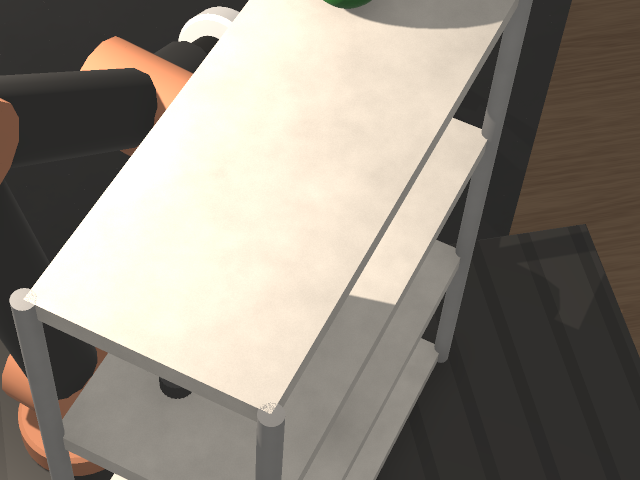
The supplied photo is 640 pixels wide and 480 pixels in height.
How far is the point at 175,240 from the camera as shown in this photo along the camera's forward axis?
0.890m

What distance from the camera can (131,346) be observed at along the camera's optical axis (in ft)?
2.765

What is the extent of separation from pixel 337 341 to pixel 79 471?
0.422 metres

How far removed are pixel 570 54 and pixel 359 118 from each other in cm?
169.2

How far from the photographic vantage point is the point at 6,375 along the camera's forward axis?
1305mm

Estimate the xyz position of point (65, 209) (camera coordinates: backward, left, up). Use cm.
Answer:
(-166.6, 30.2, 3.6)

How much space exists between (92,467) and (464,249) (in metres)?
0.417

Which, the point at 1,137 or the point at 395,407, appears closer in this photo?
the point at 1,137

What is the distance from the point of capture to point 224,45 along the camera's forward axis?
3.251ft

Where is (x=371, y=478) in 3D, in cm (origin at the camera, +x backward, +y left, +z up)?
(-137.0, -5.0, -23.3)

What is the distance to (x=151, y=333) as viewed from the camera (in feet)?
2.785

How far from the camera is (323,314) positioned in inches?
33.97

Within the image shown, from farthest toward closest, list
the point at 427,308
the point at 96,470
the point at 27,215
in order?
the point at 27,215 → the point at 96,470 → the point at 427,308

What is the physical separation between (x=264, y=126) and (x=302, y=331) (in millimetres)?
165

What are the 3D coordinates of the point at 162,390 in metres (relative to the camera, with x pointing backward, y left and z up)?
(-1.019, 0.114, -0.109)

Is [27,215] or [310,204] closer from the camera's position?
[310,204]

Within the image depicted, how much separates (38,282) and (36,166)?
748 millimetres

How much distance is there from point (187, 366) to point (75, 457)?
1.809 feet

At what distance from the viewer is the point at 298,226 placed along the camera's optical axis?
90.1cm

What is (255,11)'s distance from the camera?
3.320ft

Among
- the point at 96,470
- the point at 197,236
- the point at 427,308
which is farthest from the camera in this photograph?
the point at 96,470

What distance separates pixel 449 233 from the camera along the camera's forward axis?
1884 mm

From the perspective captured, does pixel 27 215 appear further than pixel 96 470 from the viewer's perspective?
Yes
